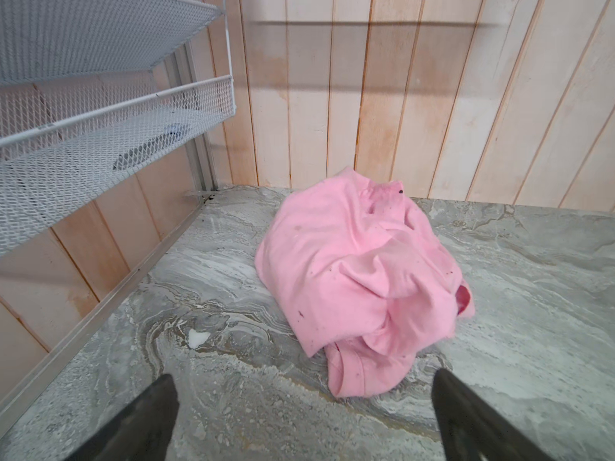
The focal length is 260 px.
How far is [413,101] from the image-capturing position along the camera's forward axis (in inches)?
16.12

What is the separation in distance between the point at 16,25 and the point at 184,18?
14.0cm

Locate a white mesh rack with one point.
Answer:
(61,119)

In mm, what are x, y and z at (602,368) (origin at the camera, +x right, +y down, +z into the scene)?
(249, 109, 218)

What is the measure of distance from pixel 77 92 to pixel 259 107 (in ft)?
0.810

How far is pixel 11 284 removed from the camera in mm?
241

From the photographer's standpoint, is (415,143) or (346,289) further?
(415,143)

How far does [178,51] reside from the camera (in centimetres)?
40.5

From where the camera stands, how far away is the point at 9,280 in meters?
0.239

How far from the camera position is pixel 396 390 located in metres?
0.207

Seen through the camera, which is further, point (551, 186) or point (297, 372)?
point (551, 186)

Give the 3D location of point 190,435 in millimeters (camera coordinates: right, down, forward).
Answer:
(-84, 137, 180)

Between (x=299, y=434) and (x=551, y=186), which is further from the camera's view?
(x=551, y=186)

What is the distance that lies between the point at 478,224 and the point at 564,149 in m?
0.178

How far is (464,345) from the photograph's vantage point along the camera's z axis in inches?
9.26

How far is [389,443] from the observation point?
0.178 m

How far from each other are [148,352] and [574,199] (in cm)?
63.9

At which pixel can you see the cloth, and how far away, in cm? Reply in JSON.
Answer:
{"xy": [357, 279], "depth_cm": 21.2}

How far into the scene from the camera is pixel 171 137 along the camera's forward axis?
0.855ft
